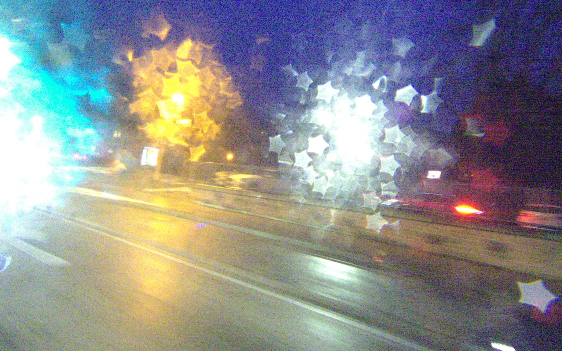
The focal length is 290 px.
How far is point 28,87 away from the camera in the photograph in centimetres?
1393

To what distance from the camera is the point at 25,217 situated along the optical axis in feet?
22.4

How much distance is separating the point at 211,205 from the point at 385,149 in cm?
4261

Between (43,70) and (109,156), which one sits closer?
(43,70)

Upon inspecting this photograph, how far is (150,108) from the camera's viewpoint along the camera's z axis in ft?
54.9

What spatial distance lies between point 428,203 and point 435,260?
830 centimetres

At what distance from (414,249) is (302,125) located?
20.1ft

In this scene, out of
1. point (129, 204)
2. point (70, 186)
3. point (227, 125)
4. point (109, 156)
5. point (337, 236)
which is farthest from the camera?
point (109, 156)

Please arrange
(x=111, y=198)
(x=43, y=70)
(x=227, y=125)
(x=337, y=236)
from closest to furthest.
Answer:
1. (x=337, y=236)
2. (x=111, y=198)
3. (x=43, y=70)
4. (x=227, y=125)

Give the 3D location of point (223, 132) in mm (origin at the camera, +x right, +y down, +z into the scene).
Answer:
(-4525, -3710, 22080)

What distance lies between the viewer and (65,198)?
10370mm

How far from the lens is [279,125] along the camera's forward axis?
1235 centimetres

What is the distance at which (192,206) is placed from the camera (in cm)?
1247

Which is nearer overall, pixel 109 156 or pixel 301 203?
pixel 301 203

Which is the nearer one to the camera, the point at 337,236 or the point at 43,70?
the point at 337,236

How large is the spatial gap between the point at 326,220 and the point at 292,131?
4564 millimetres

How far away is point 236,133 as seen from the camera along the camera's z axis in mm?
24214

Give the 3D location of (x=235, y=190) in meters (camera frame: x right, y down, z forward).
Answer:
(-1.99, 0.30, 12.19)

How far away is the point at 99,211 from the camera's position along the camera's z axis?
28.8 ft

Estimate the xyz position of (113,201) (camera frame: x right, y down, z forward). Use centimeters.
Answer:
(-604, 64, 1032)

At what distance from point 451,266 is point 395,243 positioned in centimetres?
157

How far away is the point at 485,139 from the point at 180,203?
20.6m

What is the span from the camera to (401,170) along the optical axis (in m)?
48.4
